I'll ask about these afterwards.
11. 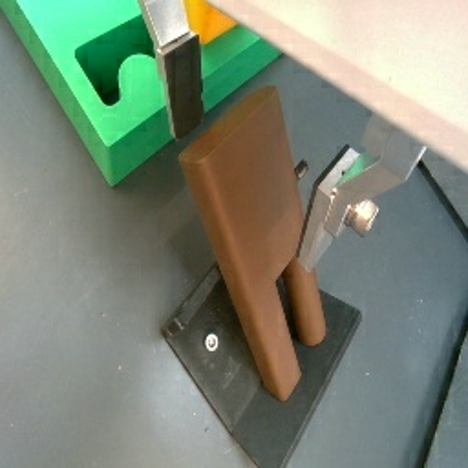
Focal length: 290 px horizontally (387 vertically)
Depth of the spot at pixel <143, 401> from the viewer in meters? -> 0.20 m
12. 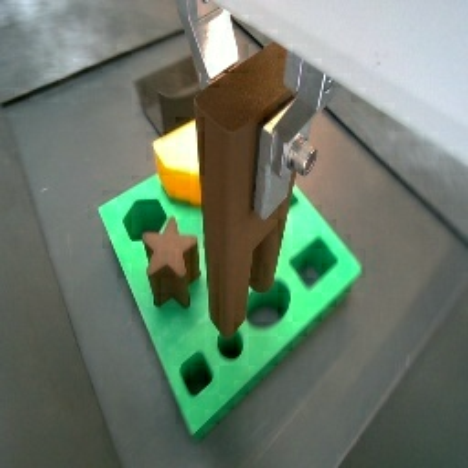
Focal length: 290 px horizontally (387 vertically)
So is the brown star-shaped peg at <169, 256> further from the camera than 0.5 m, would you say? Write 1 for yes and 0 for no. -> 0
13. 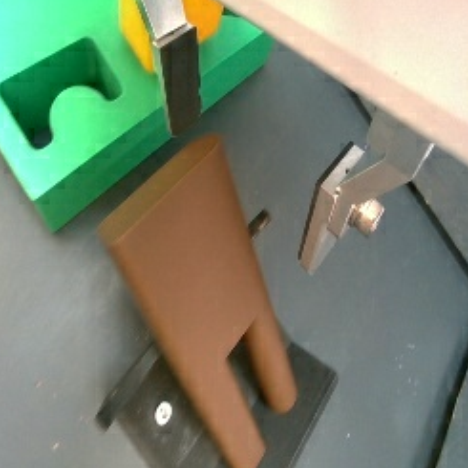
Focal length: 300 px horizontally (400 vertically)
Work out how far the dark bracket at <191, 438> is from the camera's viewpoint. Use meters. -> 0.20 m
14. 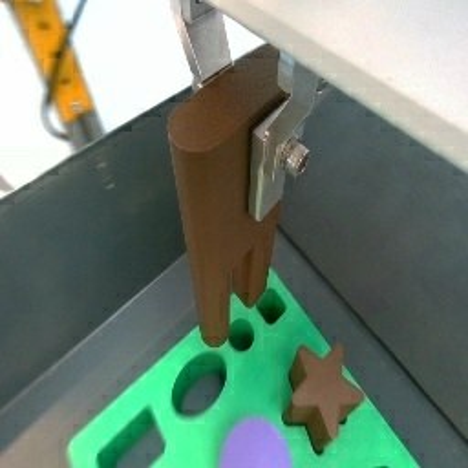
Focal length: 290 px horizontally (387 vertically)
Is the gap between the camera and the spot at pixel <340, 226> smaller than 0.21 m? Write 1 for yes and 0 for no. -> 0
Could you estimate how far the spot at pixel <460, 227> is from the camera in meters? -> 0.28 m
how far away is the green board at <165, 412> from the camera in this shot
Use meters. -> 0.25 m
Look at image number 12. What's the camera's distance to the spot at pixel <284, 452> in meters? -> 0.29 m
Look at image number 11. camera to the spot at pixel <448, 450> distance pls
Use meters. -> 0.25 m
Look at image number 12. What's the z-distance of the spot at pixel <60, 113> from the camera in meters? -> 0.50 m
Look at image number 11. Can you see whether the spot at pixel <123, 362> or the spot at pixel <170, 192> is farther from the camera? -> the spot at pixel <170, 192>
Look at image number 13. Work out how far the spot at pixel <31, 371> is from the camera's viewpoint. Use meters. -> 0.18 m
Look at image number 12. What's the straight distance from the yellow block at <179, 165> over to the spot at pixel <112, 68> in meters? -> 0.37 m
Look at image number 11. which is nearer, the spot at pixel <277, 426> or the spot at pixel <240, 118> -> the spot at pixel <240, 118>
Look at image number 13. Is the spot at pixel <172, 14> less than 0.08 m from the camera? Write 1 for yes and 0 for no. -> 0
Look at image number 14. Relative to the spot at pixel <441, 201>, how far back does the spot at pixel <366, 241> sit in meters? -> 0.04 m
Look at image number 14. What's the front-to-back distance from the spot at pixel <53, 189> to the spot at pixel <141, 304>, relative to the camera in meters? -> 0.09 m
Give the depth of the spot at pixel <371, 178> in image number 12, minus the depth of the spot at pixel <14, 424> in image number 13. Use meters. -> 0.29 m
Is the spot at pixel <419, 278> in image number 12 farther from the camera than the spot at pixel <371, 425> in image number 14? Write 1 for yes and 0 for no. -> 1
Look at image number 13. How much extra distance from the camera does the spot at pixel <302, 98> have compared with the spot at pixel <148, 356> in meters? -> 0.16 m
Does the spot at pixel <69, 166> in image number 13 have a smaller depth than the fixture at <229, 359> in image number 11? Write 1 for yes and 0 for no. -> 1
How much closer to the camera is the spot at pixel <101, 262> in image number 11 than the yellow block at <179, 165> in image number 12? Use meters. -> 0.11 m
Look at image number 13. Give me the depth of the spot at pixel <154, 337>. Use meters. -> 0.21 m
